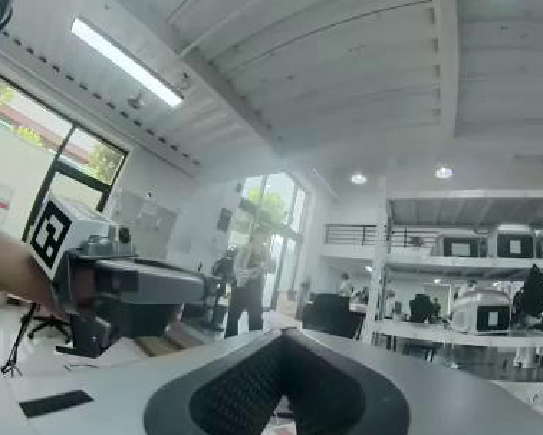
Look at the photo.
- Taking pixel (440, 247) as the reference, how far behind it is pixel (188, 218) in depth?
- That's about 7.3 ft.
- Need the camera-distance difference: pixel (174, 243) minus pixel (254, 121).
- It's 2.7 ft deeper.
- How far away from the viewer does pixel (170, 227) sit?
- That's 9.7 ft.
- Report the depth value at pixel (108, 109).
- I'd say 8.1 ft.
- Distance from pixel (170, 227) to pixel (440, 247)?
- Estimated: 10.1 ft.
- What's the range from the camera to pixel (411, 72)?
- 4.1 ft, roughly.
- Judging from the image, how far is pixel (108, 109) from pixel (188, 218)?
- Best guess: 6.3 ft.
